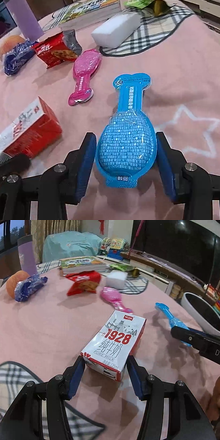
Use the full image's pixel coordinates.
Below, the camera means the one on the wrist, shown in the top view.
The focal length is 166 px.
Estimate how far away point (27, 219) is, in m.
0.05
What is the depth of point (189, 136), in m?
0.13
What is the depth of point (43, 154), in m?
0.16
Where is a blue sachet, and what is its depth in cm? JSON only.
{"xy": [127, 140], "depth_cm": 10.5}
